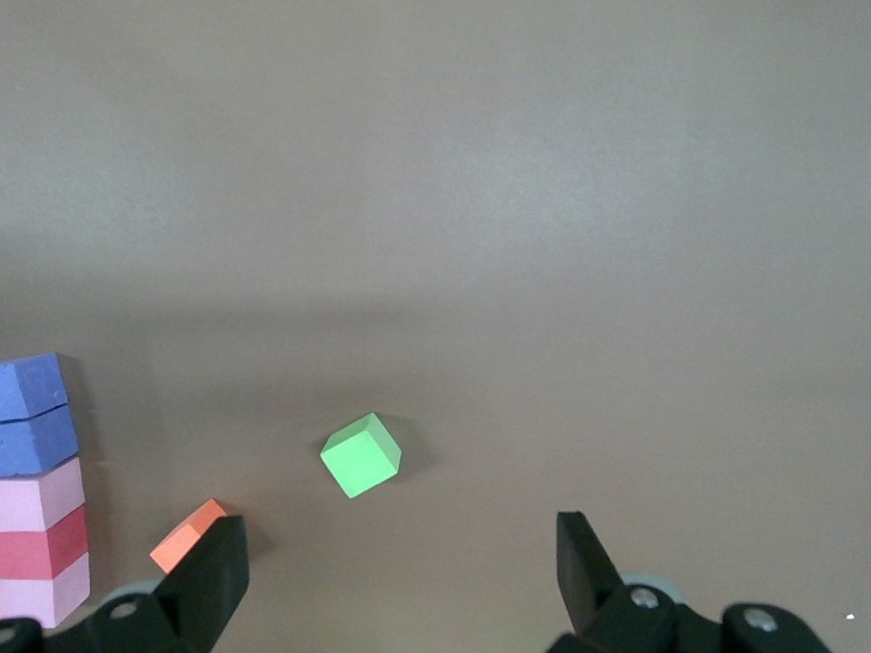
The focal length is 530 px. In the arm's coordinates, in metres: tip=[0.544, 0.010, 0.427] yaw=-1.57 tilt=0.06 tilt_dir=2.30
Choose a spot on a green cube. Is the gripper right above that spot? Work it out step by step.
Green cube: pixel (361, 455)
Going straight down, the gripper lands at: (442, 322)
Gap right in the picture ≈ -0.085 m
Gap up in the picture ≈ -0.132 m
Picture right, in the arm's axes = (cos(yaw), sin(yaw)) = (cos(-1.57), sin(-1.57)) = (0.001, -1.000)
Picture up, in the arm's axes = (-sin(yaw), cos(yaw)) = (1.000, 0.001)
Move = gap right * picture right + gap up * picture up = -0.085 * (0.001, -1.000) + (-0.132) * (1.000, 0.001) = (-0.132, 0.085) m
New position = tip + move = (0.544, 0.010) + (-0.132, 0.085) = (0.412, 0.095) m
Distance to move = sqrt((-0.132)^2 + 0.085^2) = 0.157 m
Lined up (within 0.02 m)? 0.157 >= 0.02, so no
